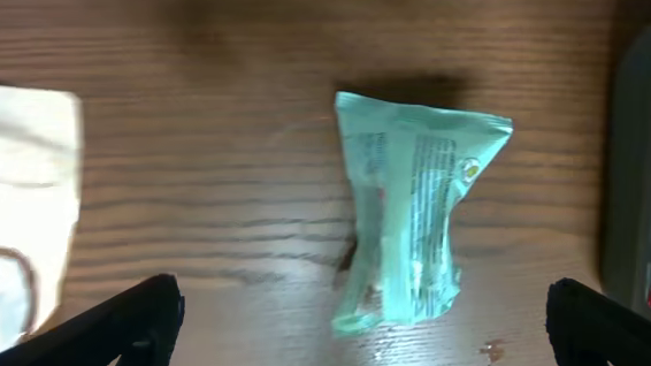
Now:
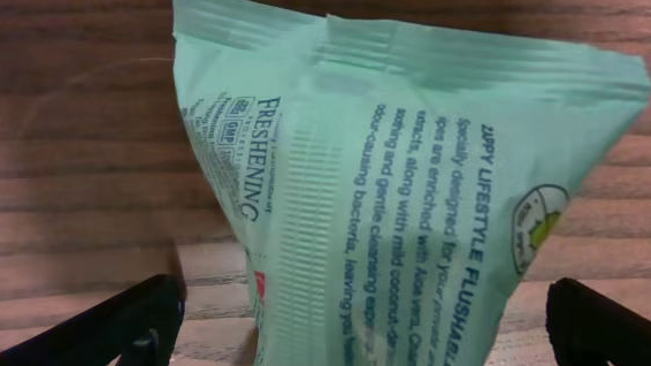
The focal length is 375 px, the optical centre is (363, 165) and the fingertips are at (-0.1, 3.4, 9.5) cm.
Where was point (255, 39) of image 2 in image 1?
[370, 112]
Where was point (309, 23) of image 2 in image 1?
[390, 106]
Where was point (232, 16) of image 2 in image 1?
[359, 102]
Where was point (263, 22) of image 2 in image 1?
[373, 105]
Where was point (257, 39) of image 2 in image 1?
[371, 112]
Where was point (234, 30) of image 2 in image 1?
[362, 109]
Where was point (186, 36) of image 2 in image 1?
[343, 111]
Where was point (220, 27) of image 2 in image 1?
[356, 107]
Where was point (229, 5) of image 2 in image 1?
[357, 97]
